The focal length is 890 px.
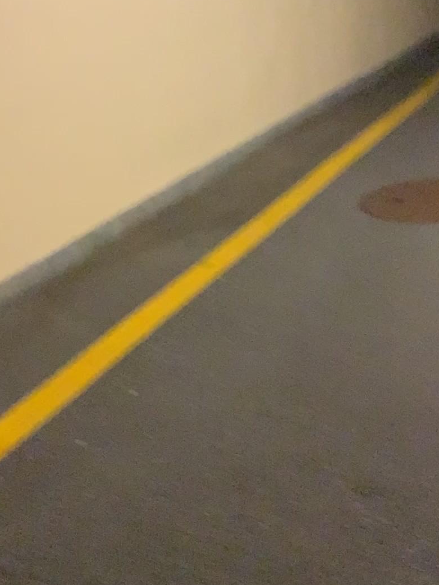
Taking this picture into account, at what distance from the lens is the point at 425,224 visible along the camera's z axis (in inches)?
171

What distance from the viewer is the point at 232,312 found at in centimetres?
363

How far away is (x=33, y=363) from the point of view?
11.1 feet

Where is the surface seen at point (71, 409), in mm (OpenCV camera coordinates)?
(-492, 386, 3015)

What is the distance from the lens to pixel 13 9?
12.6 ft

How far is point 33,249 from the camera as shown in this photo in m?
4.16

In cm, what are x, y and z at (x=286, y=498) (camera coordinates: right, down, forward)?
(18, 54, 243)

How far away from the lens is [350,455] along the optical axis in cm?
258

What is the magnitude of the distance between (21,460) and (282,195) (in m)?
2.65

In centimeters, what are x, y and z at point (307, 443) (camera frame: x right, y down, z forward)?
(26, 44, 268)

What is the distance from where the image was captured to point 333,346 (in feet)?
10.6

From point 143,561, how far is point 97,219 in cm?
255

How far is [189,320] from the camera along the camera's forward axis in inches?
141

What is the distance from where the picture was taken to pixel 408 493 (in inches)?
94.3
